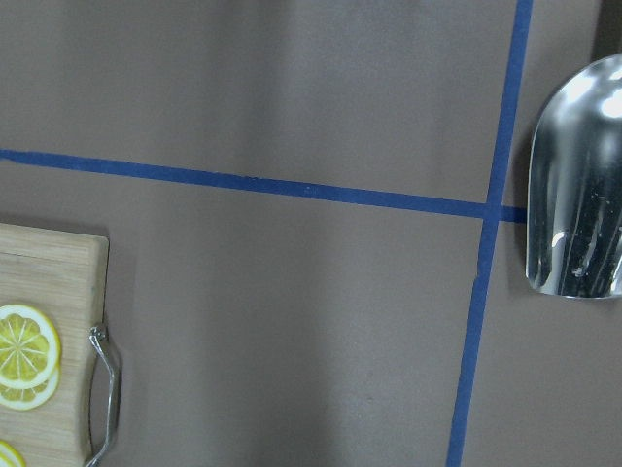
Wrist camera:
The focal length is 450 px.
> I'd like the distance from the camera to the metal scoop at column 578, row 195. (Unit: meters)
0.269 metres
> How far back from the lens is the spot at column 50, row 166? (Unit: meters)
0.317 metres
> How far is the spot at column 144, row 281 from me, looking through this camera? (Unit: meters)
0.316 metres
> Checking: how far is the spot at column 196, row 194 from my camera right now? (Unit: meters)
0.308 metres
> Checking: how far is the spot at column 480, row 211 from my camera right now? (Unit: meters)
0.291 metres
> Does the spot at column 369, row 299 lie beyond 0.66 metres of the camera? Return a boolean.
False
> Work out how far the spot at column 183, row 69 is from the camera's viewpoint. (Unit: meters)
0.303 metres
